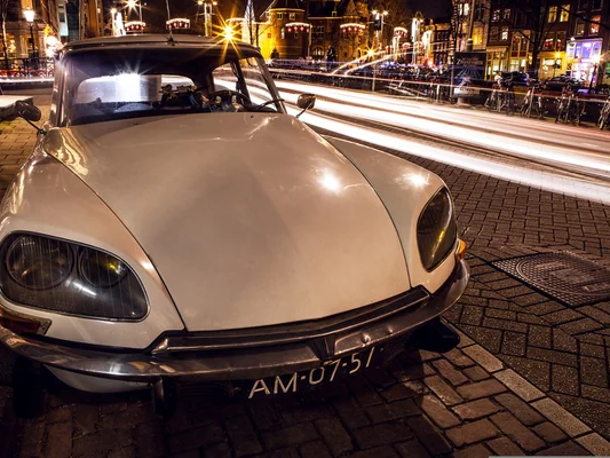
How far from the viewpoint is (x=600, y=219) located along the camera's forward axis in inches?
236

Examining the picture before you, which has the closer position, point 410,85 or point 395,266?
point 395,266

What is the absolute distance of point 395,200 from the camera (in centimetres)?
262

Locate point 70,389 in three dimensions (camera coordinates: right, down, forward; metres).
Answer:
(-1.23, 0.84, 2.69)

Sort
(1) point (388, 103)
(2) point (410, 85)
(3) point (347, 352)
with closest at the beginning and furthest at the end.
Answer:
(3) point (347, 352) < (1) point (388, 103) < (2) point (410, 85)

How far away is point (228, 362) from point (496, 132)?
1271cm

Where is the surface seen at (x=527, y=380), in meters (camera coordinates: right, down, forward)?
(1.24, 0.85, 2.93)

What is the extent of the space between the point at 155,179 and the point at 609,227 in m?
5.14

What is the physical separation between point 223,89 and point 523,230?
3.43m

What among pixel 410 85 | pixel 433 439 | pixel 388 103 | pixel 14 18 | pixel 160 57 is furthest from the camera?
pixel 14 18

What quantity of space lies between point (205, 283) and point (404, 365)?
1.51 meters

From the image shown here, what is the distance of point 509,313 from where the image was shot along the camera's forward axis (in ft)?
12.2

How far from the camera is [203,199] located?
2376 mm

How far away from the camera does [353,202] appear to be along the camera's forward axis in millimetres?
2528

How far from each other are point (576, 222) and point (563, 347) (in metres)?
3.02

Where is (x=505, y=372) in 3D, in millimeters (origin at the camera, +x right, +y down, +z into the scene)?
(1140, 819, 2997)

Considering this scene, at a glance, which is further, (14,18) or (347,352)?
(14,18)

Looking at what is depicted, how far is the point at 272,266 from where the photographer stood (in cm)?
214

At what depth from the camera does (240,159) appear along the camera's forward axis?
2719 millimetres

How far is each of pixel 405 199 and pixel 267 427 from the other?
1312 mm

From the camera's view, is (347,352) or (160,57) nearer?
(347,352)

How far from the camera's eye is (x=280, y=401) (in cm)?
269

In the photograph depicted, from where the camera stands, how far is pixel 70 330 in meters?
2.01
